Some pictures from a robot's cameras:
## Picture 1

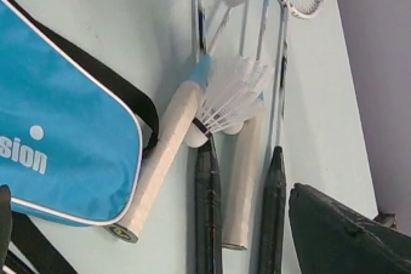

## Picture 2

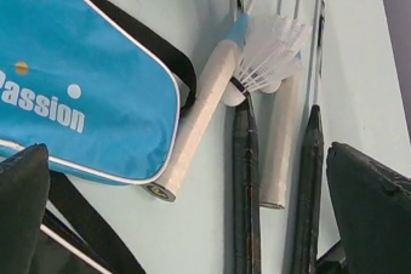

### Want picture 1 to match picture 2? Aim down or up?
down

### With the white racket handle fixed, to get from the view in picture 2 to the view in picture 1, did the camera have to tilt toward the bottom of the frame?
no

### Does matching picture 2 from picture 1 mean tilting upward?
no

